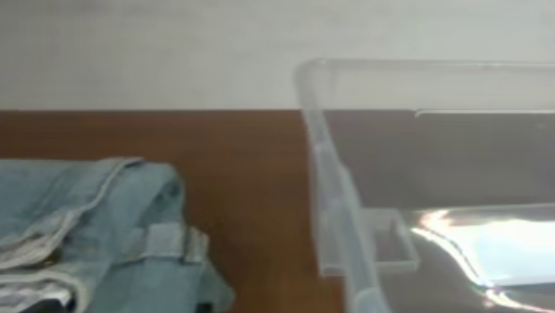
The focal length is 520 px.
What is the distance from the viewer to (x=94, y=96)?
624mm

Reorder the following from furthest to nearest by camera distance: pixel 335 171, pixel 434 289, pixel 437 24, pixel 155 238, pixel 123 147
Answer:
pixel 437 24
pixel 123 147
pixel 434 289
pixel 155 238
pixel 335 171

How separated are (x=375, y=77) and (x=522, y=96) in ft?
0.411

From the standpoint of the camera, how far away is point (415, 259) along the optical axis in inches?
15.20

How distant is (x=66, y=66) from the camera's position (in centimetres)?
60.5

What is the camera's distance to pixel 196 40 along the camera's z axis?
0.596 metres

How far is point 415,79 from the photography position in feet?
1.273

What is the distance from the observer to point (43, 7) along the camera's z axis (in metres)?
0.574

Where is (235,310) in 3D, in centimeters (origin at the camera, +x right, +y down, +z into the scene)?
(-2.7, 10.1, 34.7)

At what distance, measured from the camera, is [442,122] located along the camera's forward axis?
40.7cm

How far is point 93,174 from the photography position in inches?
12.84

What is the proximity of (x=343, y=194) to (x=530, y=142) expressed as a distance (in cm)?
27.3

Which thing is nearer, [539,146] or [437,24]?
[539,146]

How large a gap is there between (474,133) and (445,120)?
0.029 m

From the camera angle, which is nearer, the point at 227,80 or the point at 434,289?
the point at 434,289

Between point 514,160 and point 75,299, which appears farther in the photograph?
point 514,160

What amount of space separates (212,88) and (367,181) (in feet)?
0.884

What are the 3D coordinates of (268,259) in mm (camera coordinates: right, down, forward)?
(-6, 77, 392)

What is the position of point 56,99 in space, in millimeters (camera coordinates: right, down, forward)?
(-255, -66, 625)

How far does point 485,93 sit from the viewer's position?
397 mm

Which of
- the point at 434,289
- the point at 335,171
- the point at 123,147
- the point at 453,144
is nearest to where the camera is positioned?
the point at 335,171

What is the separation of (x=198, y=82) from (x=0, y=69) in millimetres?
217

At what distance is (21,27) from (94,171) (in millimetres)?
338
